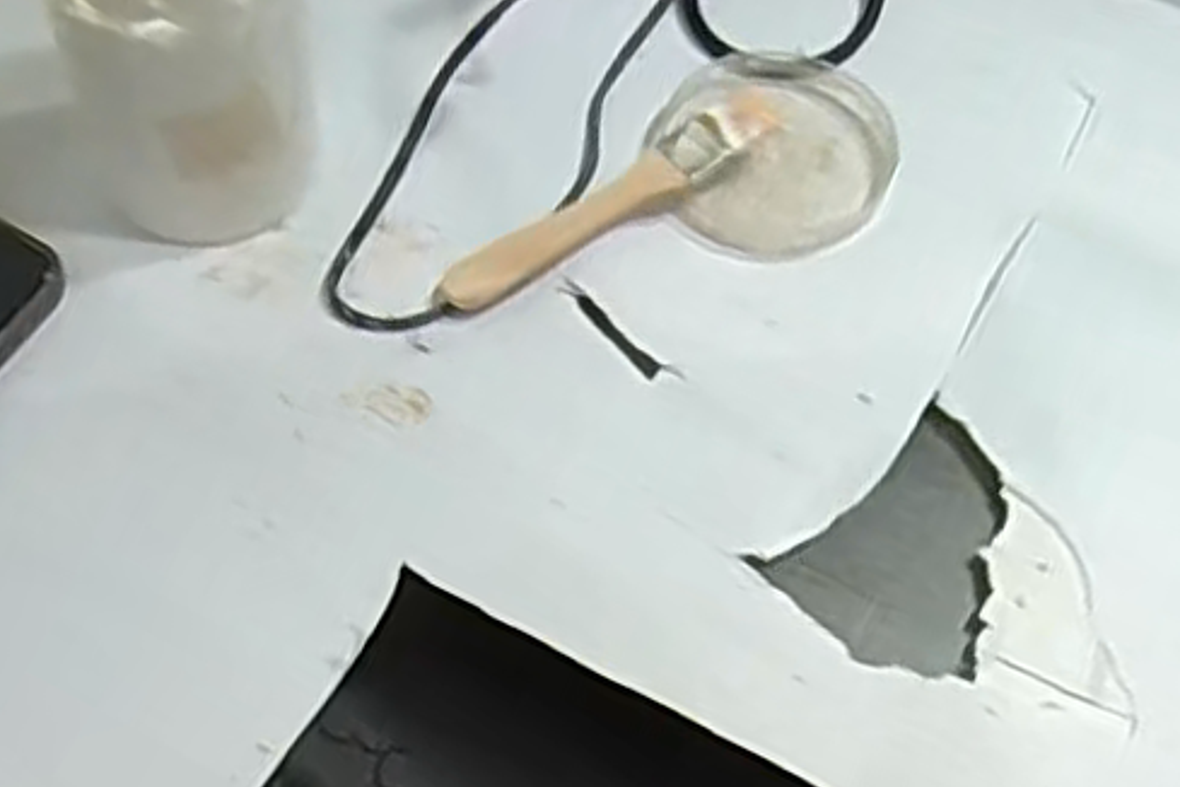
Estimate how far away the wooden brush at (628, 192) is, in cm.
49.7
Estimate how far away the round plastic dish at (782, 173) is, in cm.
52.1
